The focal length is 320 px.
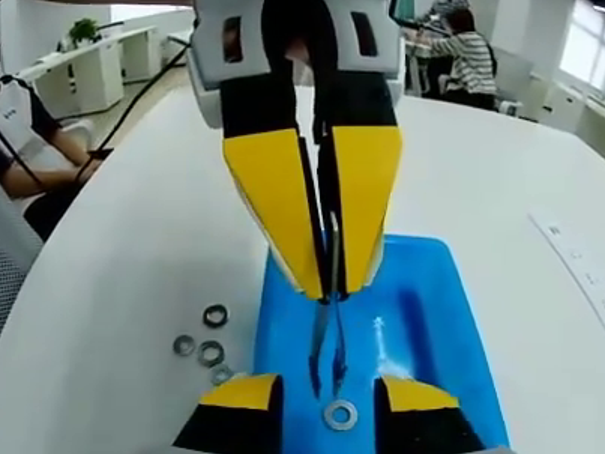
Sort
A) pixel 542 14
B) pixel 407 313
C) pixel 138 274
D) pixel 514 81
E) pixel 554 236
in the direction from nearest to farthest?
pixel 407 313, pixel 138 274, pixel 554 236, pixel 514 81, pixel 542 14

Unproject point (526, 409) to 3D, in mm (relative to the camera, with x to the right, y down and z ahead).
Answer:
(155, 130, 155)

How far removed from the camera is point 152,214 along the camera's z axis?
303 mm

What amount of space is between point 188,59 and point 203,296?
0.579ft

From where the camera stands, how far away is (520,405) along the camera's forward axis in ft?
0.520

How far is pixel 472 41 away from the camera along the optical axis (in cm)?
153.1

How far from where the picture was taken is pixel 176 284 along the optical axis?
237 millimetres

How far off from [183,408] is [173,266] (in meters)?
0.121

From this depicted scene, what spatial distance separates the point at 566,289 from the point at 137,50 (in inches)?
173.99

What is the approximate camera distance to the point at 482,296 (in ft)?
0.779

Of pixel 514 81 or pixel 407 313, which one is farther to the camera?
pixel 514 81

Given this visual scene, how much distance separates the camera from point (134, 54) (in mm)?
3191

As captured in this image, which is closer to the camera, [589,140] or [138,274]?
[138,274]

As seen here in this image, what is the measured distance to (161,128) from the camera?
1.540ft

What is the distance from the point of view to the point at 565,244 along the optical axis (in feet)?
0.970

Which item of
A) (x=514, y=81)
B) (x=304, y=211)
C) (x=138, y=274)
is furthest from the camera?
(x=514, y=81)

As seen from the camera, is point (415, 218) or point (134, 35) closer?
point (415, 218)

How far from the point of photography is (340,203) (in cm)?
8.5

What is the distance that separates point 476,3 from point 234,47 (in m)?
4.675

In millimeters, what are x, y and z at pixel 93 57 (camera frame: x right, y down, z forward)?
(-2153, -1696, 2357)

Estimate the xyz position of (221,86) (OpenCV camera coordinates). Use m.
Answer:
(-0.026, -0.044, 0.091)

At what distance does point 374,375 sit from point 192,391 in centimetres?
11.7

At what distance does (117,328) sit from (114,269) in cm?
6.3
